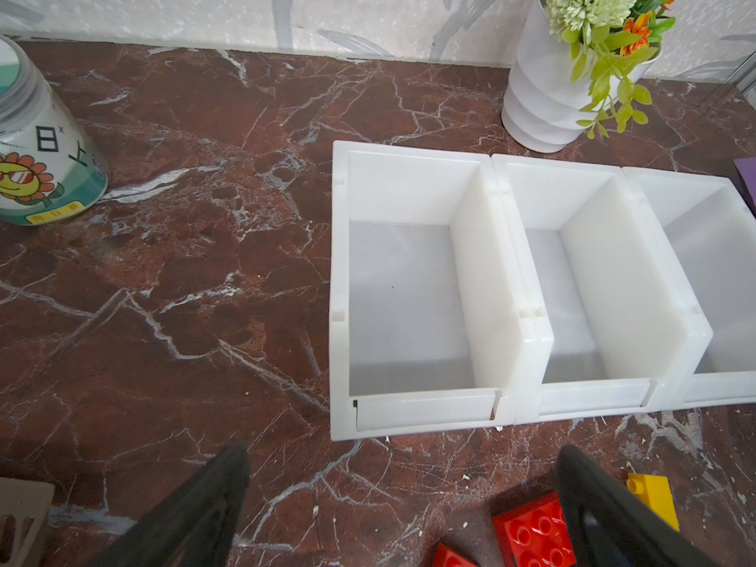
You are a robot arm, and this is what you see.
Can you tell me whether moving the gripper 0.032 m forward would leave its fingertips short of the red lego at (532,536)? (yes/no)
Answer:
Yes
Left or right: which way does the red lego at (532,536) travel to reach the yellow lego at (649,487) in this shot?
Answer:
Right
